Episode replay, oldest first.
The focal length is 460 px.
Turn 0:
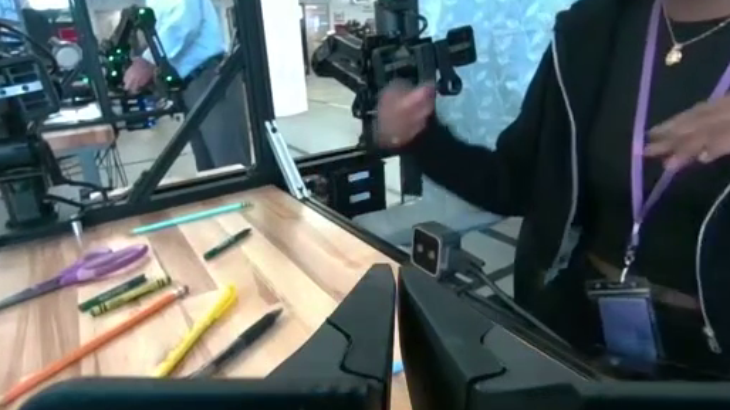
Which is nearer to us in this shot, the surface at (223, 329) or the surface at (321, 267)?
surface at (223, 329)
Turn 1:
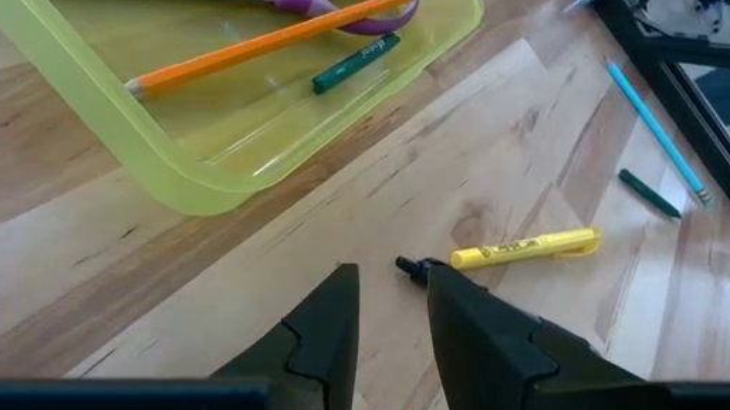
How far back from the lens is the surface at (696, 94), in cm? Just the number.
54.3
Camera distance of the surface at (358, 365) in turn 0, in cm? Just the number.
6.1
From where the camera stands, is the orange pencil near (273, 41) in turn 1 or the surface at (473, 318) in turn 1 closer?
surface at (473, 318) in turn 1
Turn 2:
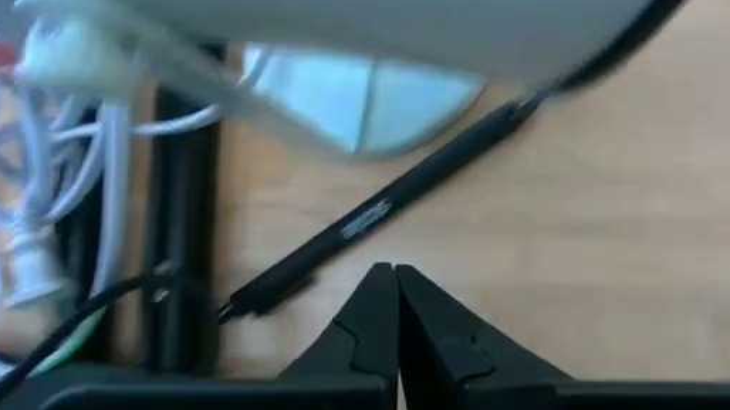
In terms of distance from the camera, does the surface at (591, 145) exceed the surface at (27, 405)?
no
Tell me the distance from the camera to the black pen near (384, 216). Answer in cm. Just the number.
16.6
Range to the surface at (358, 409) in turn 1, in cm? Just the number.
16.7
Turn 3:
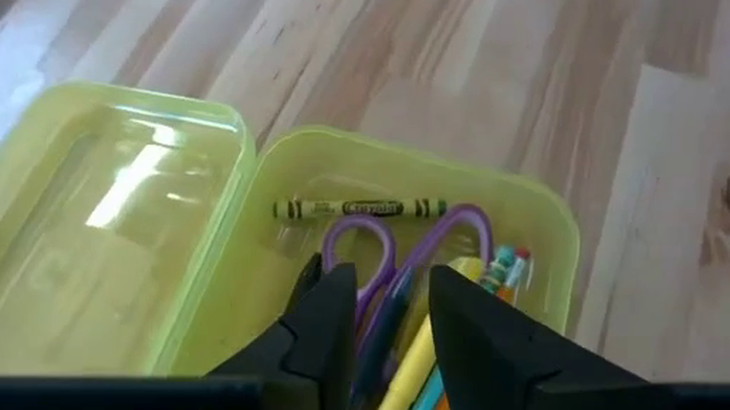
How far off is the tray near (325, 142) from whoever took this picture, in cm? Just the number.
21.3
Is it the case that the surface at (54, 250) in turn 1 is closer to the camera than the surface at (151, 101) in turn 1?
yes
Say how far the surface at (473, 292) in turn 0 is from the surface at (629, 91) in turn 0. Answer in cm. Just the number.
24.5
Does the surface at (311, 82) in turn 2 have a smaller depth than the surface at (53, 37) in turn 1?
no
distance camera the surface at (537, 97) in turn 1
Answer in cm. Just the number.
34.6
